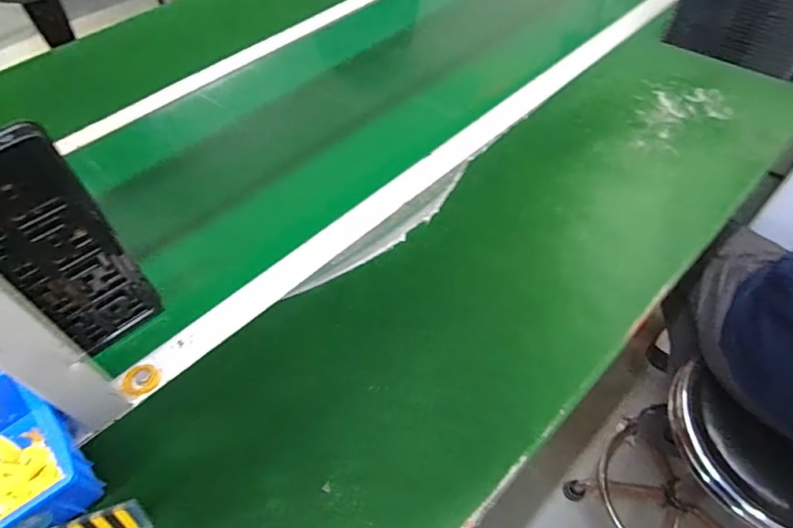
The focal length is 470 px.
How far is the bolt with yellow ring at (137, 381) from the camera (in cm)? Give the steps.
Endpoints: (119, 381), (160, 381)
Physical span ≈ 4.1 cm
Apparent span = 160 − 119 = 41 px
Depth = focal length × physical span ÷ apparent span = 470 × 4.1 ÷ 41 = 47.0 cm
